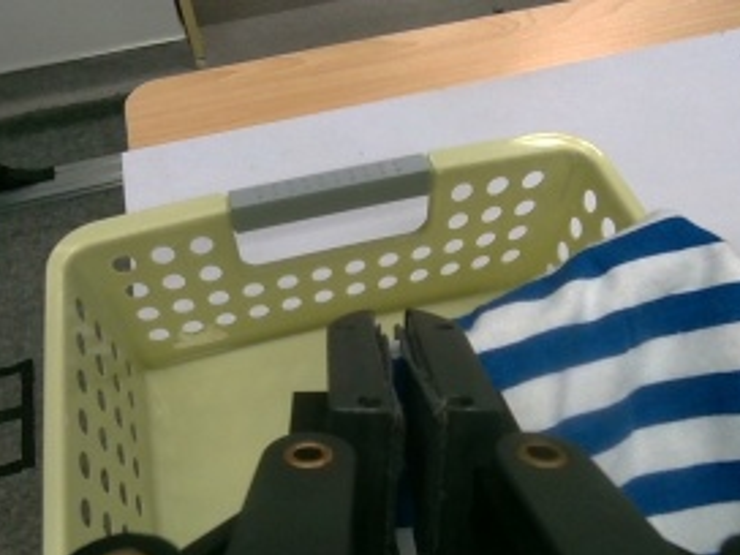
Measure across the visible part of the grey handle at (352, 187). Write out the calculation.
Real span ~ 7.7 cm
Edge pixels: (232, 212), (430, 172)
Apparent span = sqrt((430 - 232)**2 + (212 - 172)**2) = 202 px
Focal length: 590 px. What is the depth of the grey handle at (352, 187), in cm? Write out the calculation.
Depth = focal length * real span / apparent span = 590 * 7.7 / 202 = 22.5 cm
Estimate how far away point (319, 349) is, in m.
0.278
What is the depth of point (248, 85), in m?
0.415
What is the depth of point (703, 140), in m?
0.343
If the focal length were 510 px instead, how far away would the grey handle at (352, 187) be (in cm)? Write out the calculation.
Depth = focal length * real span / apparent span = 510 * 7.7 / 202 = 19.4 cm
